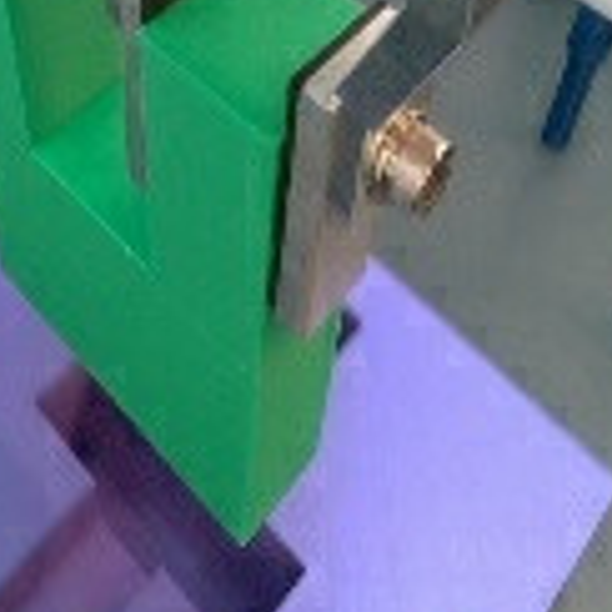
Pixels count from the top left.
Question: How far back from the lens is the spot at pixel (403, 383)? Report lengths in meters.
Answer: 0.302 m

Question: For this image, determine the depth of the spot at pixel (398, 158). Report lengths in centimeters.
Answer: 12.0 cm

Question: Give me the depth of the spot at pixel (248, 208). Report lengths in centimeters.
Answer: 13.4 cm

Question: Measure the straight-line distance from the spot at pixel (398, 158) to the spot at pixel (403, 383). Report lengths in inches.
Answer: 7.4 in

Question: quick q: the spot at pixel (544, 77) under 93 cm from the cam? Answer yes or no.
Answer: Yes

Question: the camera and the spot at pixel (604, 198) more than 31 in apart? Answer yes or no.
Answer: No

